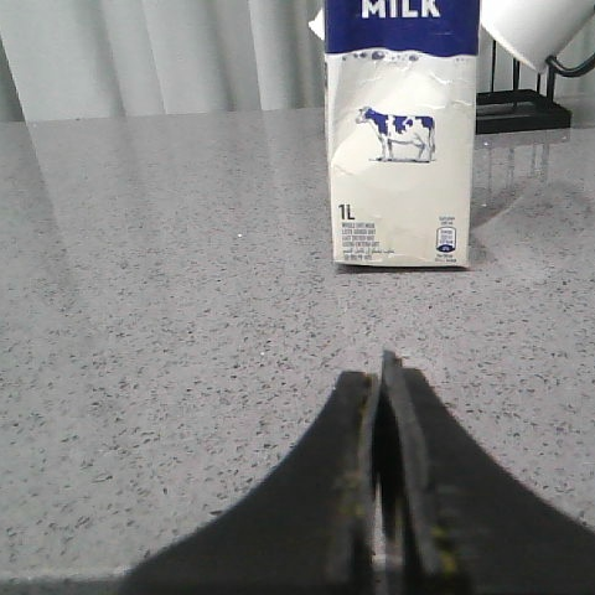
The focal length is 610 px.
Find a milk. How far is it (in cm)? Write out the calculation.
Location: (402, 56)
Edges: (327, 133), (472, 133)
Apparent size = 472 - 327 = 145 px
True size ≈ 7.2 cm
Distance from the camera = focal length × true size / apparent size = 610 × 7.2 / 145 = 30.3 cm
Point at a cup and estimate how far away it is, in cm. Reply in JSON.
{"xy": [533, 30], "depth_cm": 52.6}
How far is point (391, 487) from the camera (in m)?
0.100
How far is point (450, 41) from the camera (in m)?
0.279
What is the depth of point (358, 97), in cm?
29.5
